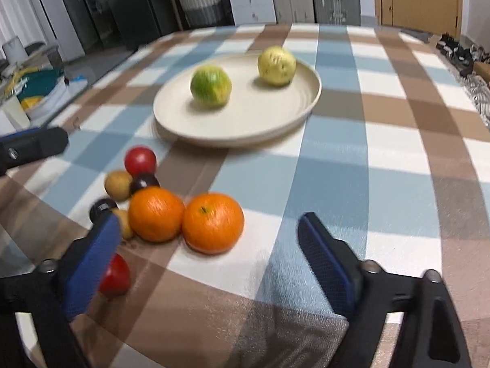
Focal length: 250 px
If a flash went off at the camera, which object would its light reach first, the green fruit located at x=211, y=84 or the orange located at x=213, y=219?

the orange

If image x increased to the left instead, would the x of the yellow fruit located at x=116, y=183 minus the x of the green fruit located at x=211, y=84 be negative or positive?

positive

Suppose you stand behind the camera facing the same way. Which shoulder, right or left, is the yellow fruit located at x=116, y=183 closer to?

left

